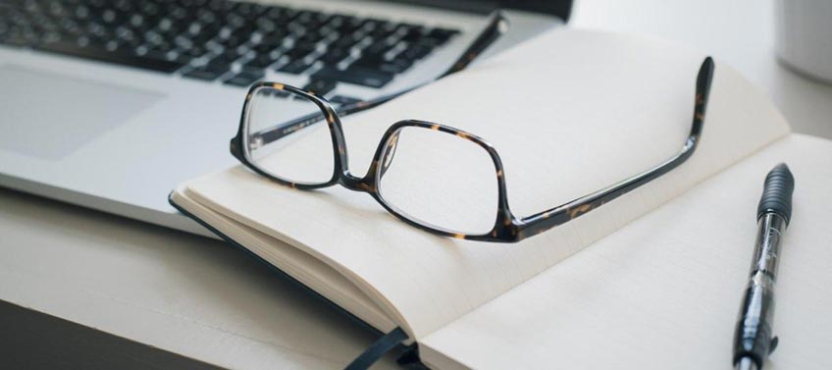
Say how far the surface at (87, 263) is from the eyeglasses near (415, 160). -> 132mm
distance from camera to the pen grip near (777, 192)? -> 483mm
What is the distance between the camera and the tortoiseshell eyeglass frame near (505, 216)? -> 443mm
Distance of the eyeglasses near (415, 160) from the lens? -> 488mm
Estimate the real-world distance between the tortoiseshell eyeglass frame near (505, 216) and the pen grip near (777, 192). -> 112mm
